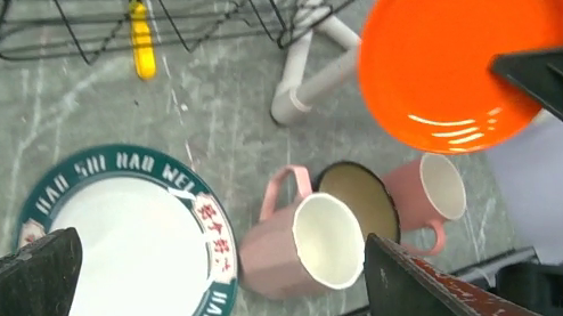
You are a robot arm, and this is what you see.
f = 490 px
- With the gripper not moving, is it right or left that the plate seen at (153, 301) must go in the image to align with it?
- Right.
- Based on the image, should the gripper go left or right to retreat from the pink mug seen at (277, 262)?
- Left.
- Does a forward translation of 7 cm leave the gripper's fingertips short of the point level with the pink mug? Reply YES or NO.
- YES.
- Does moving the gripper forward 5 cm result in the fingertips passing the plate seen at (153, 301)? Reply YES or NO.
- NO.
